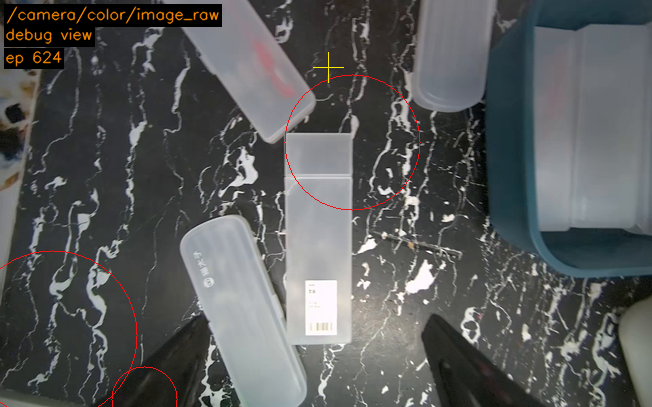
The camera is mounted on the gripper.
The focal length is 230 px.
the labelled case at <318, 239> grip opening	2.7in
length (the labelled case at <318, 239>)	8.2in
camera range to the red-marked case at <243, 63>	9.0in
